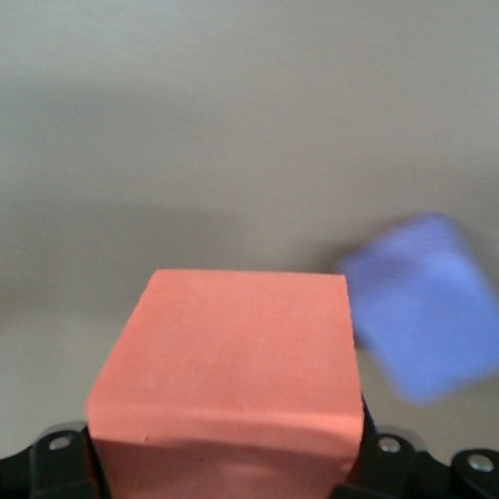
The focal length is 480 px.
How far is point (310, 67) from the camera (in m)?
0.25
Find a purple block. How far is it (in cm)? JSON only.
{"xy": [431, 317], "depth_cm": 21.0}
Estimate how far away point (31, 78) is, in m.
0.27
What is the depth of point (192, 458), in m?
0.11
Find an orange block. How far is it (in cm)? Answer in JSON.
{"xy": [224, 410], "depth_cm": 10.5}
